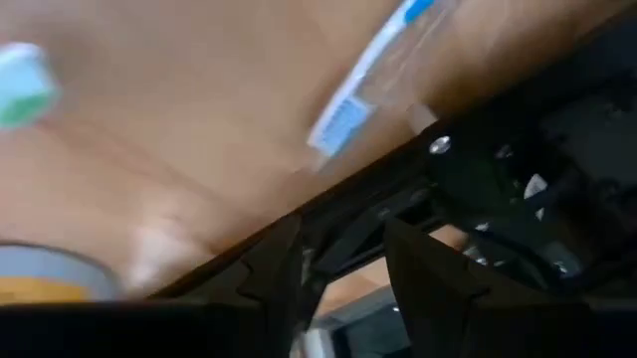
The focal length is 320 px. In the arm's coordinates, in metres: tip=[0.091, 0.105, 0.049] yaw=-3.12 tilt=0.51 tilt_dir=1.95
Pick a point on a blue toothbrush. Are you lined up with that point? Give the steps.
Blue toothbrush: pixel (360, 75)
Where the gripper would land: (312, 114)
Offset right in the picture ≈ 0.021 m
Offset up in the picture ≈ 0.020 m
Picture right, in the arm's axes = (cos(yaw), sin(yaw)) = (cos(-3.12), sin(-3.12)) = (-1.000, -0.022)
Picture up, in the arm's axes = (-sin(yaw), cos(yaw)) = (0.022, -1.000)
Move = offset right × picture right + offset up × picture up = 0.021 × (-1.000, -0.022) + 0.020 × (0.022, -1.000) = (-0.021, -0.020) m
Goal = tip + move = (0.091, 0.105) + (-0.021, -0.020) = (0.070, 0.085) m
Distance to move = √((-0.021)² + (-0.020)²) = 0.029 m
Lined up (within 0.02 m)? 0.029 ≥ 0.02, so no
